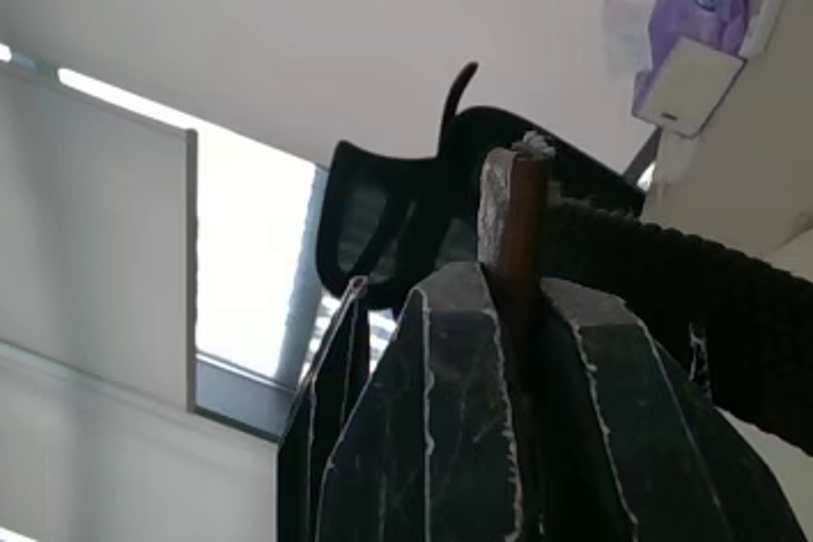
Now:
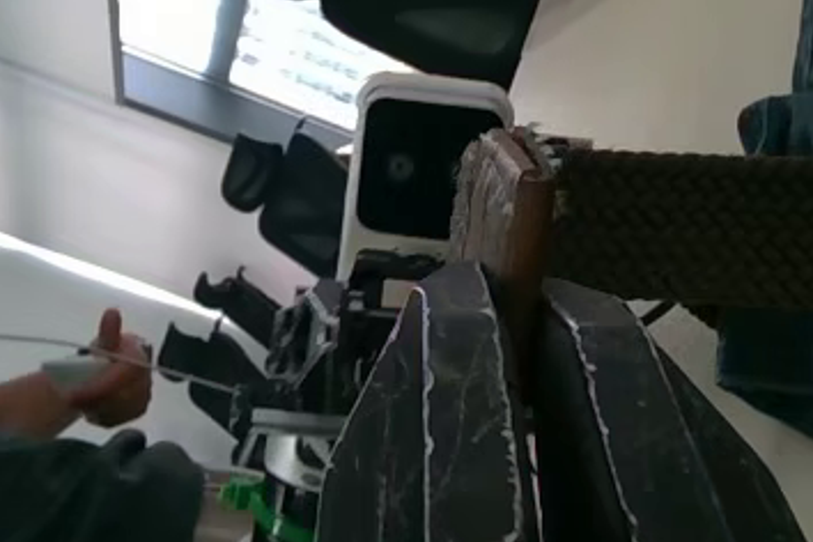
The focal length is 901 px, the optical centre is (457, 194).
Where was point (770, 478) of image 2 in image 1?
on the gripper
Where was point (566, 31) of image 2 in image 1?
hidden
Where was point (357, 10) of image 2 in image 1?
hidden
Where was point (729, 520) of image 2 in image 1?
on the gripper
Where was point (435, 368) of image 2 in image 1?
on the gripper
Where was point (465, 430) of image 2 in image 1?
on the gripper
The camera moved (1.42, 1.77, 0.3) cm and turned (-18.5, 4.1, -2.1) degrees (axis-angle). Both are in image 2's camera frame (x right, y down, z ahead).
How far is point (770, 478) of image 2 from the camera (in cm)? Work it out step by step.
Match in image 1: it moves with the camera, so can't triangulate
Depth by eye ≈ 6.6 cm
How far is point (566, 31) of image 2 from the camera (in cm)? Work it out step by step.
Match in image 1: hidden, so can't triangulate
Depth by eye ≈ 71.6 cm
